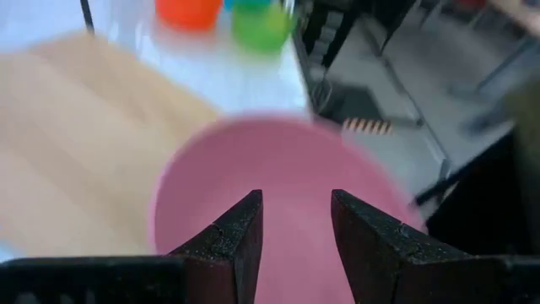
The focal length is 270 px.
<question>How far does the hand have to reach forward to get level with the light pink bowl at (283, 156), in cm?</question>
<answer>9.3 cm.</answer>
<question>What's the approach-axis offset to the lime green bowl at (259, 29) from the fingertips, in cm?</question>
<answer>42.6 cm.</answer>
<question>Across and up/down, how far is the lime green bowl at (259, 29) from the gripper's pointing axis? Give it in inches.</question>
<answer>Left 1.4 in, up 3.9 in.</answer>
